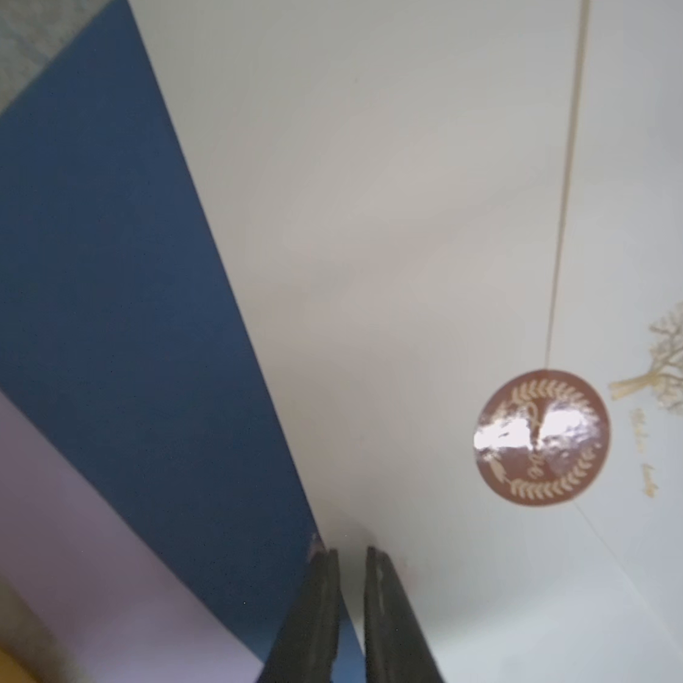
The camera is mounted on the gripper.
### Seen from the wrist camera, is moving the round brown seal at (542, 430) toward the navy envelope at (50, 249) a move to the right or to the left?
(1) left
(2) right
1

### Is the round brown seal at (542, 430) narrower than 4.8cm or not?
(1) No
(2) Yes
2

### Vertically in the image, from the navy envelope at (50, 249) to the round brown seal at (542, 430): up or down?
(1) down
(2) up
1

